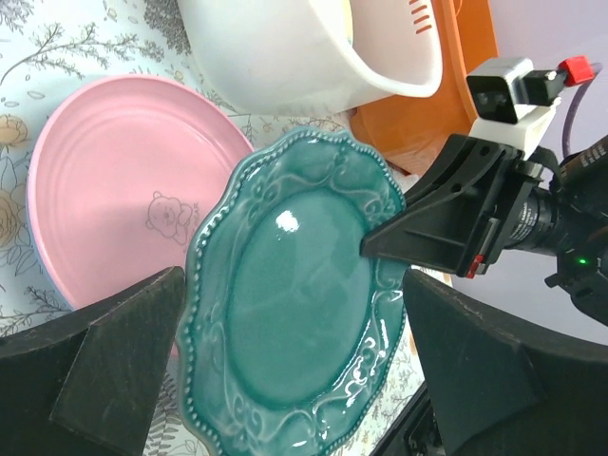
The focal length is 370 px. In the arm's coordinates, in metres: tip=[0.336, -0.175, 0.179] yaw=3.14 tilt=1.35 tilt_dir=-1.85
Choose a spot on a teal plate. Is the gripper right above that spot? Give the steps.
Teal plate: at (292, 323)
Spot straight below the gripper: (227, 288)
Error right in the image: about 0.065 m
Error up in the image: about -0.010 m
Image right, in the arm's axes = (cos(yaw), sin(yaw)) = (cos(3.14), sin(3.14)) = (-1.000, 0.002)
Image up, in the arm's axes = (-sin(yaw), cos(yaw)) = (-0.002, -1.000)
Move = error right * image right + error up * image up = 0.065 * (-1.000, 0.002) + (-0.010) * (-0.002, -1.000) = (-0.065, 0.010) m
Target = tip + move = (0.336, -0.175) + (-0.065, 0.010) = (0.271, -0.165) m
Distance to move = sqrt((-0.065)^2 + 0.010^2) = 0.066 m
Lined up (within 0.02 m)? 0.066 >= 0.02, so no
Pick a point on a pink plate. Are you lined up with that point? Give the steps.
Pink plate: at (136, 157)
Spot straight below the gripper: (227, 288)
Error right in the image: about -0.008 m
Error up in the image: about 0.103 m
Image right, in the arm's axes = (cos(yaw), sin(yaw)) = (cos(3.14), sin(3.14)) = (-1.000, 0.002)
Image up, in the arm's axes = (-sin(yaw), cos(yaw)) = (-0.002, -1.000)
Move = error right * image right + error up * image up = -0.008 * (-1.000, 0.002) + 0.103 * (-0.002, -1.000) = (0.008, -0.103) m
Target = tip + move = (0.336, -0.175) + (0.008, -0.103) = (0.344, -0.278) m
Distance to move = sqrt(0.008^2 + (-0.103)^2) = 0.103 m
Lined up (within 0.02 m)? 0.103 >= 0.02, so no
